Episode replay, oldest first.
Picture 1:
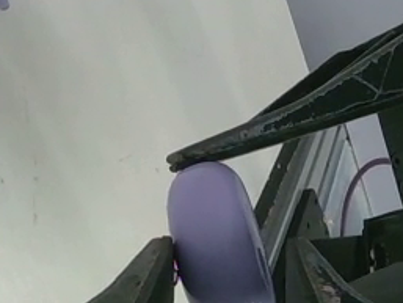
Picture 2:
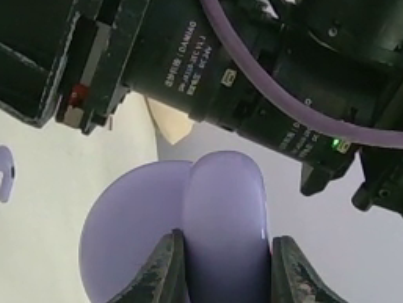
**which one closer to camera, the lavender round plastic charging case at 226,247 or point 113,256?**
Of the lavender round plastic charging case at 226,247 and point 113,256, the lower depth value goes to the lavender round plastic charging case at 226,247.

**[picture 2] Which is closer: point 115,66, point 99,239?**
Out of point 115,66 and point 99,239, closest to the camera is point 99,239.

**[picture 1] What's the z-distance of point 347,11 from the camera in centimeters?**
Point 347,11 appears at a camera distance of 71 cm.

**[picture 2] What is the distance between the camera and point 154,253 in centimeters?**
In camera coordinates, point 154,253 has a depth of 13 cm.

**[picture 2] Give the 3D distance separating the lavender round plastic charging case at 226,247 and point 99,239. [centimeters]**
The lavender round plastic charging case at 226,247 and point 99,239 are 4 cm apart.

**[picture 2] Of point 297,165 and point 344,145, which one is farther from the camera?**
Of point 344,145 and point 297,165, the one farther from the camera is point 297,165.

